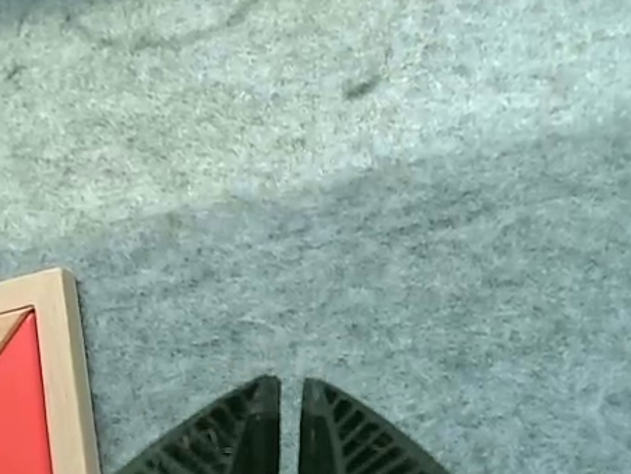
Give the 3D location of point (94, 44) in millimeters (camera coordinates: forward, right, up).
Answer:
(222, -76, 66)

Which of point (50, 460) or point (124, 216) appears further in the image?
point (124, 216)

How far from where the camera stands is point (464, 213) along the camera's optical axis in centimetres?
18.9

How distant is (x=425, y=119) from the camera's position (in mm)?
199

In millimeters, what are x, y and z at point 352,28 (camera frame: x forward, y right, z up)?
(212, 12, 68)

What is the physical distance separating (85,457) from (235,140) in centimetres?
10.5

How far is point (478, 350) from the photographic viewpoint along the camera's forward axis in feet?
0.58

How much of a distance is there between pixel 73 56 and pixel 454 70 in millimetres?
129

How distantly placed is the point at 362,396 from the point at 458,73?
10.5 cm

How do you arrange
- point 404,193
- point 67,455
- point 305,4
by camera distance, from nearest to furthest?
point 67,455 < point 404,193 < point 305,4

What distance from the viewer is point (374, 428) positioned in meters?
0.11

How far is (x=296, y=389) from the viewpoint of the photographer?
0.586ft

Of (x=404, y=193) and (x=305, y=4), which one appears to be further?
(x=305, y=4)

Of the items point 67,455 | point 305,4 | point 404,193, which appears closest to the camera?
point 67,455

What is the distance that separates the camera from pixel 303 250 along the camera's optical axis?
0.626 ft

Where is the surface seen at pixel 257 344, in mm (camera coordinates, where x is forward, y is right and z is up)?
(184, -17, -32)

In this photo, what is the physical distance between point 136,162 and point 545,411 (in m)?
0.14

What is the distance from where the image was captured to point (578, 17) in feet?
0.67

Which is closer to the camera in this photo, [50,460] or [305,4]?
[50,460]

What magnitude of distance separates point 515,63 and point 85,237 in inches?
5.75

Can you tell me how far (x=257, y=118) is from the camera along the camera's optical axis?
0.676 feet

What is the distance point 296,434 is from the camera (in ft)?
0.57

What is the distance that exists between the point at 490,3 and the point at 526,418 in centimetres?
13.1
